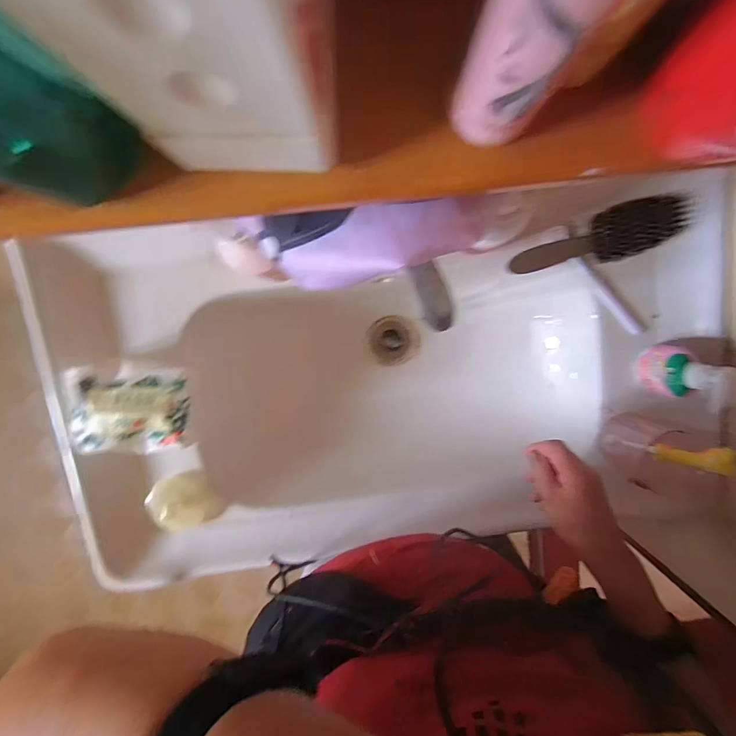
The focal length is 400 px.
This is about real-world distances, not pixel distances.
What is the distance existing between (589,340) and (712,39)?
41.0 cm

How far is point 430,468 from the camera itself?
23.31 inches

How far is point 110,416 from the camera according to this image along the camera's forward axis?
0.462 meters

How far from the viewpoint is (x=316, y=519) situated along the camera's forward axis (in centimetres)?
54.9

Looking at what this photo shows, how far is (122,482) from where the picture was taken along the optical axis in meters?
0.528

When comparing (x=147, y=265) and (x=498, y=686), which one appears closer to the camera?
(x=498, y=686)

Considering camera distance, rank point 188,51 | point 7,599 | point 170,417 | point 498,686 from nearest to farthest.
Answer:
1. point 188,51
2. point 498,686
3. point 170,417
4. point 7,599

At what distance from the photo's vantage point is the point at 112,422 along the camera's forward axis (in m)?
0.462

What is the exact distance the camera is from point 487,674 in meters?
0.277

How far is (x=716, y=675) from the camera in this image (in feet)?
1.511

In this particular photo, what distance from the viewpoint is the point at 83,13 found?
11.3 centimetres

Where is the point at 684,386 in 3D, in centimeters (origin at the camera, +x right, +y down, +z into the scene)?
(36.1, 2.2, 42.5)

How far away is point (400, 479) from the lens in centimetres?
58.7

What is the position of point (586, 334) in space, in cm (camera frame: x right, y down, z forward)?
(29.5, -4.4, 51.9)

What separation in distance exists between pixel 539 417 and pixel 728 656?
1.262ft

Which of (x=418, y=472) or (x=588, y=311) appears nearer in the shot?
(x=588, y=311)

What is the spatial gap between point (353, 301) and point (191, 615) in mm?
462

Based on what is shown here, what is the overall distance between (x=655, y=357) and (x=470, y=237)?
36.9cm

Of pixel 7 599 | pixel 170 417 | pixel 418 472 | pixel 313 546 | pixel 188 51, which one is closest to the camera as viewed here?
pixel 188 51

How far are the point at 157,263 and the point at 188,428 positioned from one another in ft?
0.679

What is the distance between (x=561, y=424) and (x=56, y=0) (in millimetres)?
591

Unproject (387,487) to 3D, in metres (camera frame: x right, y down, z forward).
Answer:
(0.032, 0.179, 0.583)

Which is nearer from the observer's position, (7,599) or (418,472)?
(418,472)
